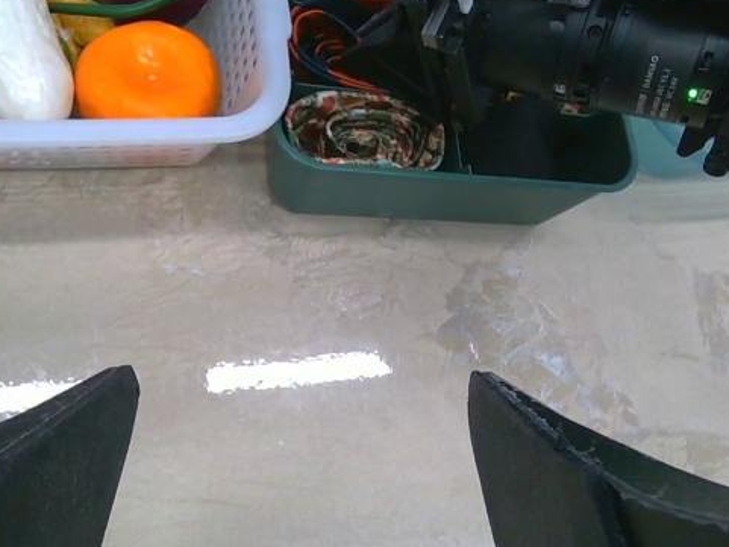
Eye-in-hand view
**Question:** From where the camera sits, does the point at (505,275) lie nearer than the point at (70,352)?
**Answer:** no

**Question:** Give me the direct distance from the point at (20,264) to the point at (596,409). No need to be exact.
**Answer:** ~0.39 m

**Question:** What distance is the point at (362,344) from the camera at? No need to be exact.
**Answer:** ~0.38 m

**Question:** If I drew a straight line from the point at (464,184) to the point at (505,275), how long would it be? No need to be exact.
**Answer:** ~0.11 m

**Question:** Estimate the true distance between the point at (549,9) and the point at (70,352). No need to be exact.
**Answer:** ~0.31 m

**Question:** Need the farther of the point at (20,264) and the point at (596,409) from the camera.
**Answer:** the point at (596,409)

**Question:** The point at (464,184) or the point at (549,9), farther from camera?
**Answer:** the point at (464,184)

